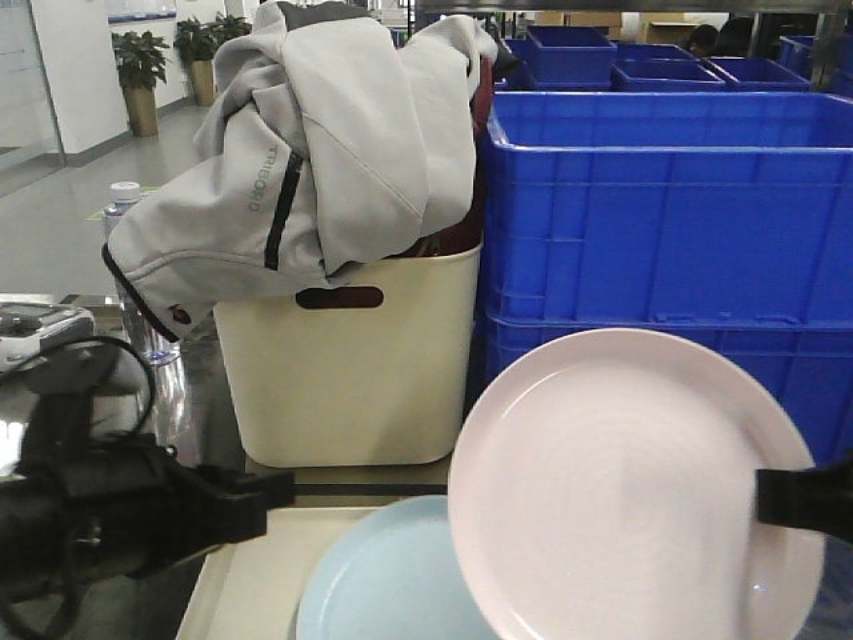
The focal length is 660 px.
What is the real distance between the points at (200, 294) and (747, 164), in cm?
44.7
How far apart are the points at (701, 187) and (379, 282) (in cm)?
28.3
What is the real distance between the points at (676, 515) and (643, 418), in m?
0.054
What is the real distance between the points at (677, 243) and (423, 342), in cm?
24.0
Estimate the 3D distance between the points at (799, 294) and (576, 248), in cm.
20.5
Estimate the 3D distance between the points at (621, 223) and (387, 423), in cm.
28.5
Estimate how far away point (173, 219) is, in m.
0.467
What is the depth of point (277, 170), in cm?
44.3
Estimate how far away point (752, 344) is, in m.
0.611
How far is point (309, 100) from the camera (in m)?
0.446
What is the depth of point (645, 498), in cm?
34.7
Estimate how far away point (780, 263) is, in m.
0.575
